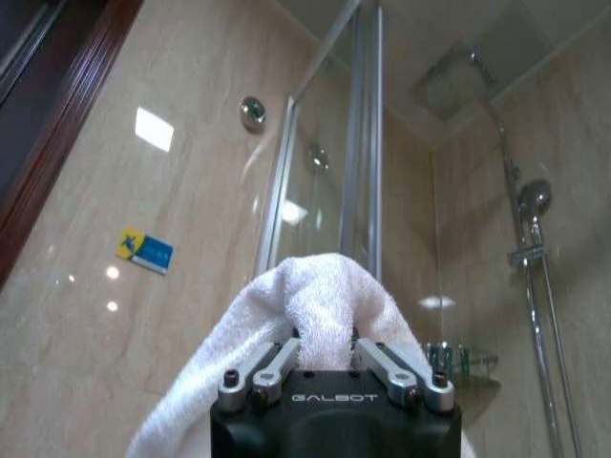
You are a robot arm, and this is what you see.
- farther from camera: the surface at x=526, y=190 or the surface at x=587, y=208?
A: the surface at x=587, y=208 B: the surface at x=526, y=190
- B
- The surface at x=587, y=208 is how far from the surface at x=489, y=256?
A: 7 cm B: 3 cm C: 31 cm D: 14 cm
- C
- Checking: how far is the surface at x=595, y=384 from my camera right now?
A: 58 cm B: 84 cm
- B
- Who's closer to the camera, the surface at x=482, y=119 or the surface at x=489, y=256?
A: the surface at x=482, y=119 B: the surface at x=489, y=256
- B
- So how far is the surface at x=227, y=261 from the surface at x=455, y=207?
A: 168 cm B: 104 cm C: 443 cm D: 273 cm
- B
